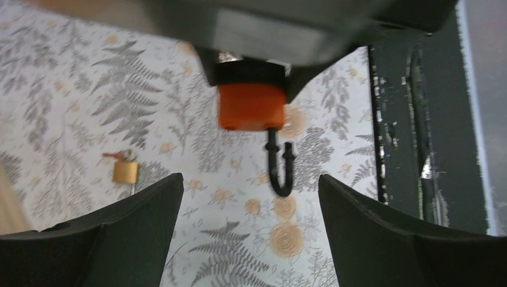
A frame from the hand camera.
lateral move to align with the lock near (125, 170) = left 15.9 cm
the lock near (125, 170) distance along gripper axis = 10.0 cm
